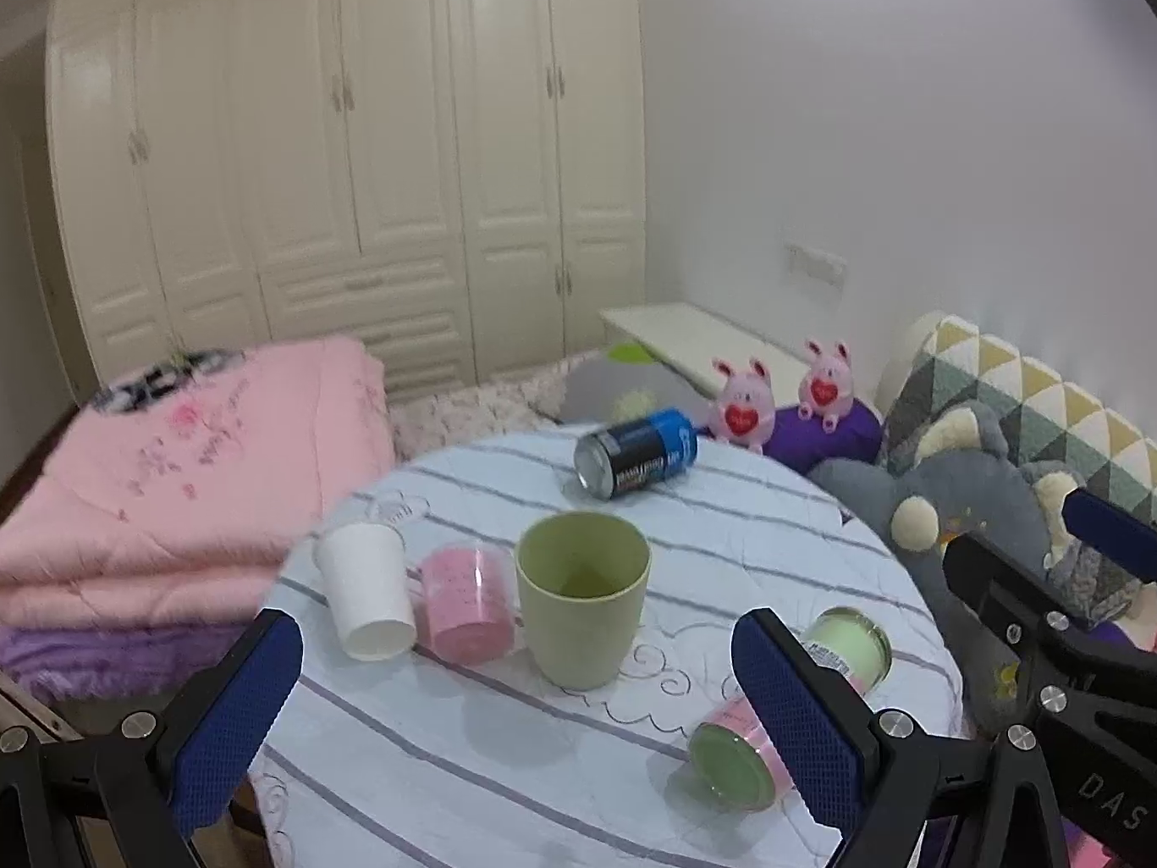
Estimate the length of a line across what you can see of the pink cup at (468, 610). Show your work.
Real size ≈ 8.2 cm
Edges: (462, 545), (473, 664)
Size in pixels = √((473 − 462)² + (664 − 545)²) = 120 px
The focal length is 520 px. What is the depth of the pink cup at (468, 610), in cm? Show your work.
Depth = focal length × real size / size in pixels = 520 × 8.2 / 120 = 35.5 cm
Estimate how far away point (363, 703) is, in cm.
31.0
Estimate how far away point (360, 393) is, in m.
1.227
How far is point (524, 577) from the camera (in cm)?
27.6
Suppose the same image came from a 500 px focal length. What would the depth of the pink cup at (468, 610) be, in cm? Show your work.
Depth = focal length × real size / size in pixels = 500 × 8.2 / 120 = 34.2 cm
